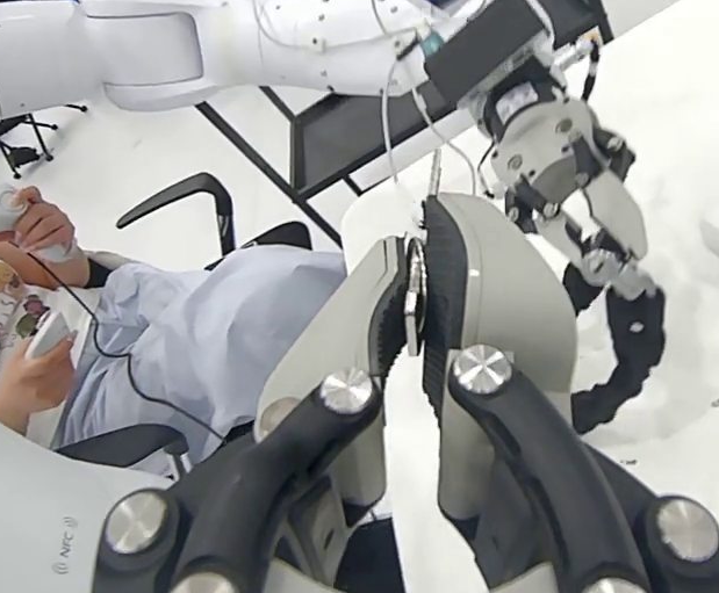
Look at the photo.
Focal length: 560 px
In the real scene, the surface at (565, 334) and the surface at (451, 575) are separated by 42.4 cm, point to point.
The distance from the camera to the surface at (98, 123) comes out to 395.4 cm.
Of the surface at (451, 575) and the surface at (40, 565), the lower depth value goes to the surface at (40, 565).
